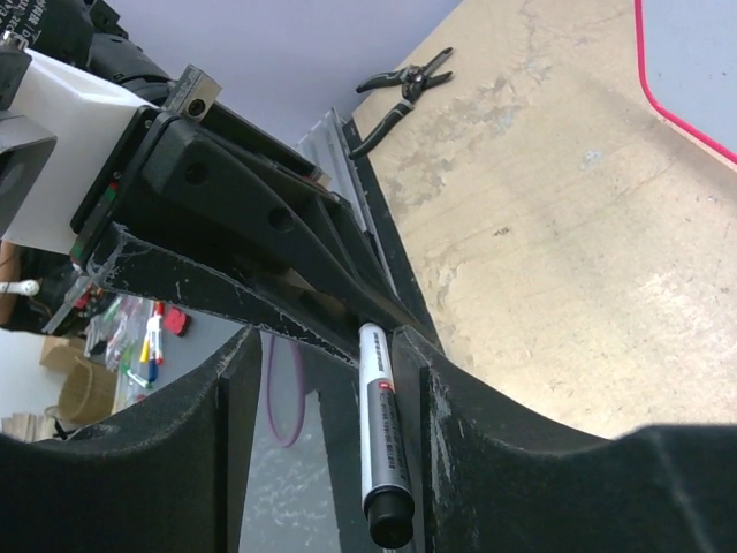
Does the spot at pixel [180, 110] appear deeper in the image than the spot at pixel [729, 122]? no
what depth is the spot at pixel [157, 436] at Its depth is about 7.2 cm.
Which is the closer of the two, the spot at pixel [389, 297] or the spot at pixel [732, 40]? I'd say the spot at pixel [389, 297].
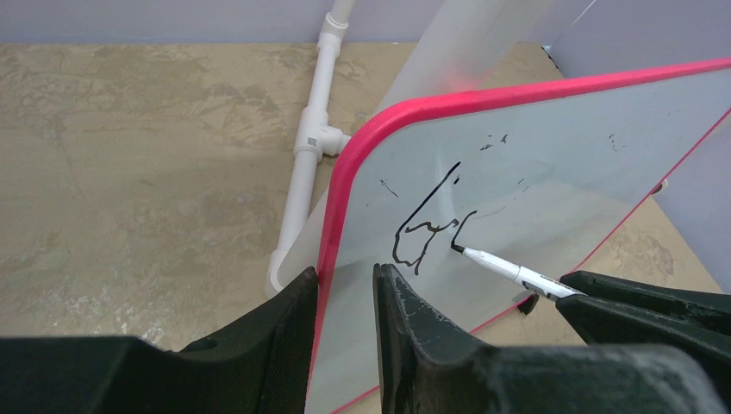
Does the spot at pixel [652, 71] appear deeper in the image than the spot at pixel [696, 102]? no
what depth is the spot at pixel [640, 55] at Its depth is about 72.9 cm.
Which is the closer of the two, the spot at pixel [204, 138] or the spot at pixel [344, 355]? I'd say the spot at pixel [344, 355].
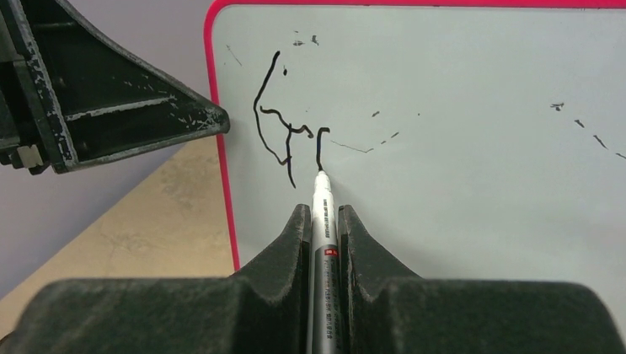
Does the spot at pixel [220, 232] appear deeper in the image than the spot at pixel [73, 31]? yes
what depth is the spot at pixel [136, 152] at Its depth is about 18.7 cm.
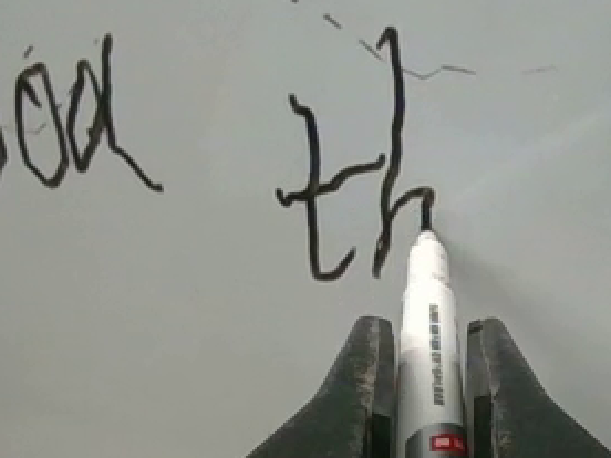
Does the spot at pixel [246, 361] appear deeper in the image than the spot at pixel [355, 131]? yes
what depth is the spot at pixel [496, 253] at Its depth is about 19.8 cm.
